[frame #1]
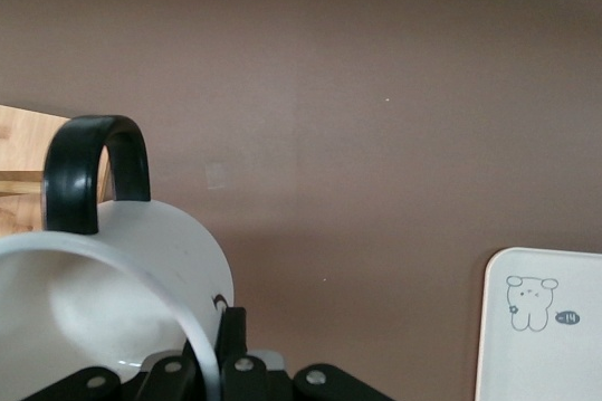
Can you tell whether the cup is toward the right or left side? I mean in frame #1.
left
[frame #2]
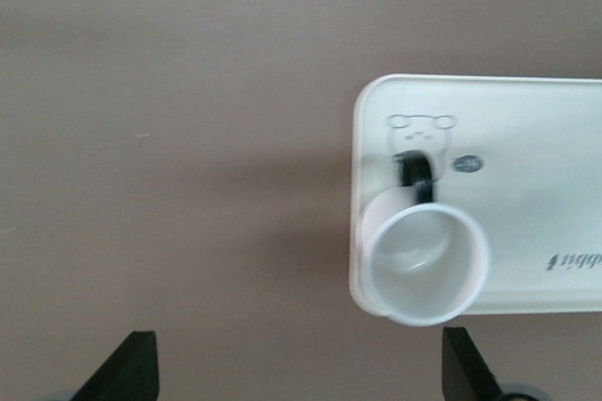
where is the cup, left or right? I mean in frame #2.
right
